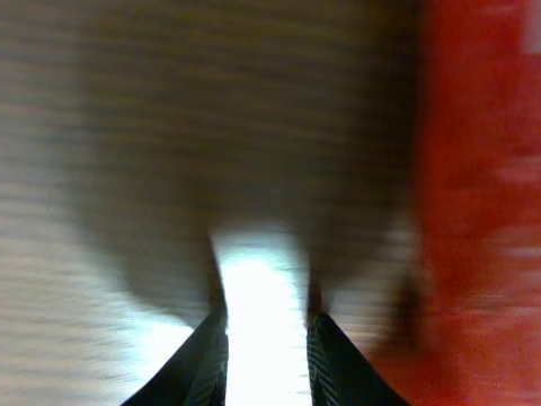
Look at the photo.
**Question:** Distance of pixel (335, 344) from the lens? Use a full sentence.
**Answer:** The z-distance from the camera to pixel (335, 344) is 74 millimetres.

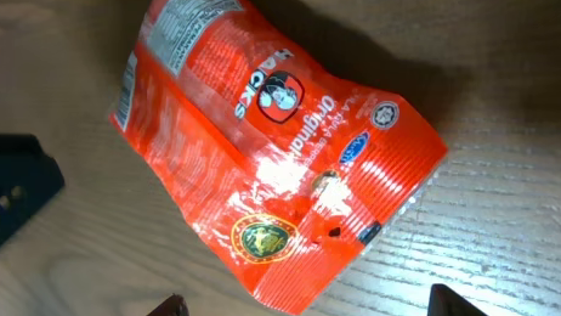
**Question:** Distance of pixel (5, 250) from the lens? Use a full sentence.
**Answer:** The z-distance from the camera to pixel (5, 250) is 416 millimetres.

